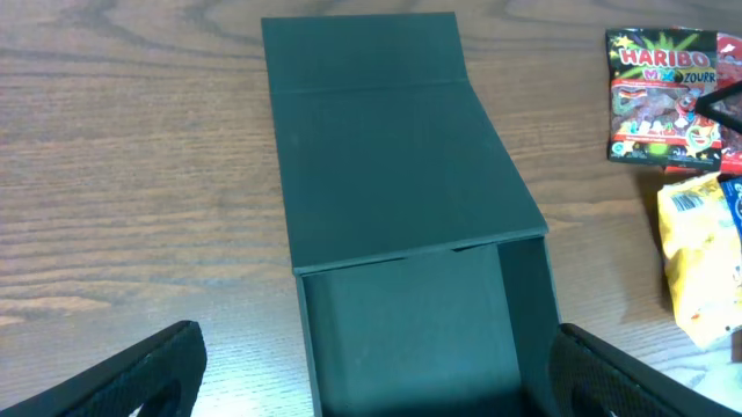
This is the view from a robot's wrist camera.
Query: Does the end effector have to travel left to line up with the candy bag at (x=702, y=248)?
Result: No.
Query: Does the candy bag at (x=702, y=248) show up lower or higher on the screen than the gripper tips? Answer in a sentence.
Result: In the picture, the candy bag at (x=702, y=248) appears higher than the gripper tips.
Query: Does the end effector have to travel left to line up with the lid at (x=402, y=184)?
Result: No.
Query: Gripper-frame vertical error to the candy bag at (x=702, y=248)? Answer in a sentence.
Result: Go 13 centimetres down.
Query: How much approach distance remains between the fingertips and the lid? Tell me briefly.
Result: Estimated 21 centimetres.
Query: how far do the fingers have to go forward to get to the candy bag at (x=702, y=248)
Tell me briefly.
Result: Roughly 25 centimetres.
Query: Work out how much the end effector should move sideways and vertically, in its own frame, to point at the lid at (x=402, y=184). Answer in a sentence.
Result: Go 2 centimetres right and 4 centimetres down.
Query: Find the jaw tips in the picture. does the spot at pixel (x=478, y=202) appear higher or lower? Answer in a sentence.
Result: In the picture, the spot at pixel (x=478, y=202) appears higher than the jaw tips.
